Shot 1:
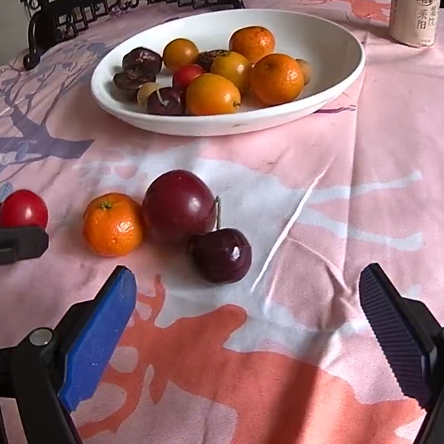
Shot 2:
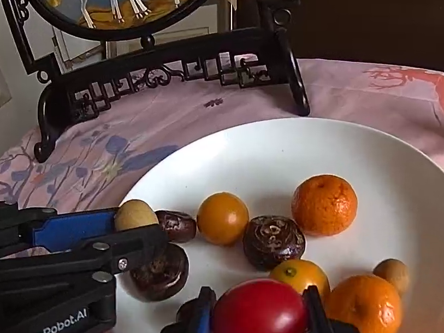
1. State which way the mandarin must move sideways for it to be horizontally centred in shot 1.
right
